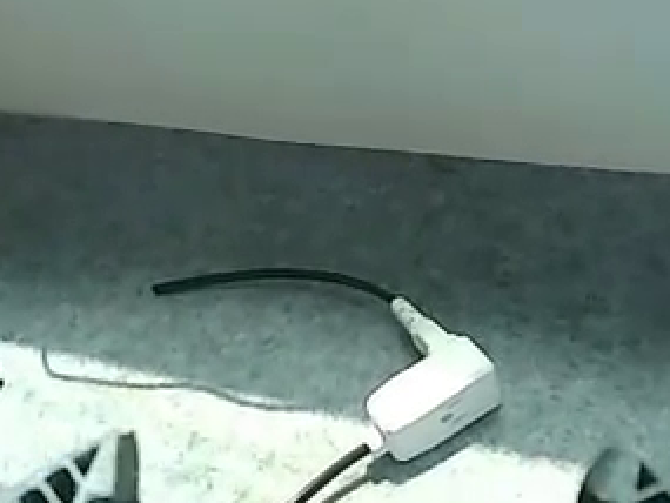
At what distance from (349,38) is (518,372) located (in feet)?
0.522

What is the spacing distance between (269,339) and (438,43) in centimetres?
14.4

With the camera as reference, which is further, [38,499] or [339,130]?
[339,130]

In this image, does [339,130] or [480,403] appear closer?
[480,403]

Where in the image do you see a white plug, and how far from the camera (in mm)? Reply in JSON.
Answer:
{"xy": [431, 400], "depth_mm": 394}

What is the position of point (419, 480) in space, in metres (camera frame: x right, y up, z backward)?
(0.031, -0.086, -0.405)

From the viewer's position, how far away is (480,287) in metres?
0.450

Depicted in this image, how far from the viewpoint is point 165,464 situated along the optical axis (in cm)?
43.3

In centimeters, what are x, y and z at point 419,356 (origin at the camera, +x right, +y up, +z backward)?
(3.4, -4.3, -43.7)

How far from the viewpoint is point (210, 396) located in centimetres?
44.7

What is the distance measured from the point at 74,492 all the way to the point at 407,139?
39.7 centimetres

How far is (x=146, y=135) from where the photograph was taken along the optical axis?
1.822 feet

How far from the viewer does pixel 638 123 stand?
45.2 cm

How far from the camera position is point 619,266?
0.444 metres

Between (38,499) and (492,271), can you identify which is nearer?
(38,499)

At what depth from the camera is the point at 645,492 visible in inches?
4.59

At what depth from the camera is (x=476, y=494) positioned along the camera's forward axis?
0.398 metres

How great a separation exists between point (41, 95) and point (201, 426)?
233 mm
